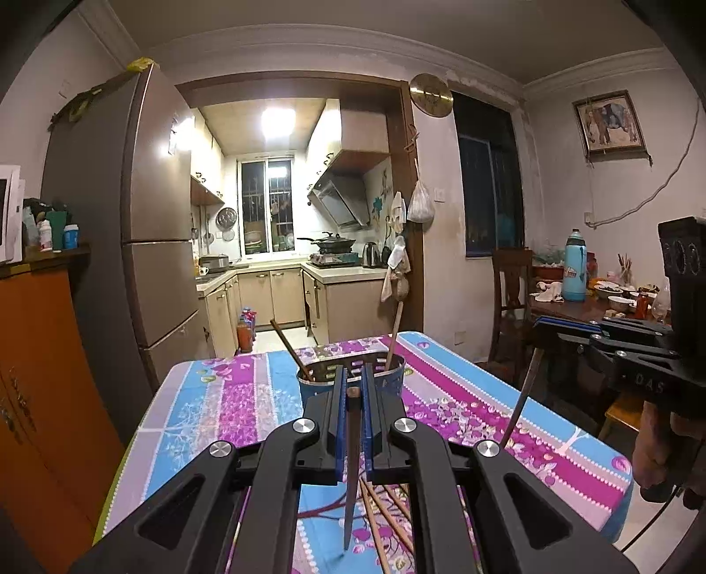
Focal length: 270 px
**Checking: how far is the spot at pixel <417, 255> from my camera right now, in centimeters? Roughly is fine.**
around 163 centimeters

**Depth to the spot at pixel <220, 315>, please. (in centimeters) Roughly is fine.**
around 193 centimeters

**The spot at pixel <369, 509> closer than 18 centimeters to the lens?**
no

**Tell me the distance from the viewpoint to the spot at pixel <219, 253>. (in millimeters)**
around 3184 millimeters

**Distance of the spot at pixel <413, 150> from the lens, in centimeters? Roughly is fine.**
around 147 centimeters

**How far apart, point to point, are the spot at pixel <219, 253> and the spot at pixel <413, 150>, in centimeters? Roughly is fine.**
around 272 centimeters

